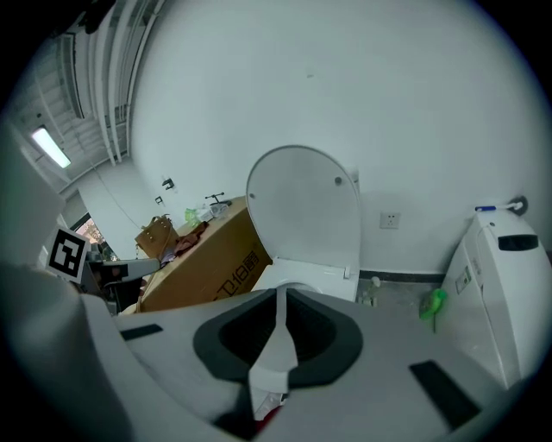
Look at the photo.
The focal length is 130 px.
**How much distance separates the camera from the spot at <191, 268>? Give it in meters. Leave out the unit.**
0.386

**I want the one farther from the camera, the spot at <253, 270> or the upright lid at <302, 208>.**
spot at <253, 270>

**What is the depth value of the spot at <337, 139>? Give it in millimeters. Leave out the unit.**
392

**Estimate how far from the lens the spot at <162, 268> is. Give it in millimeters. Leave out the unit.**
382

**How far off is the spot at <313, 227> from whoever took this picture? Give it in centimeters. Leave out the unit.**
37.6

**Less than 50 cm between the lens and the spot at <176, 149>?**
No

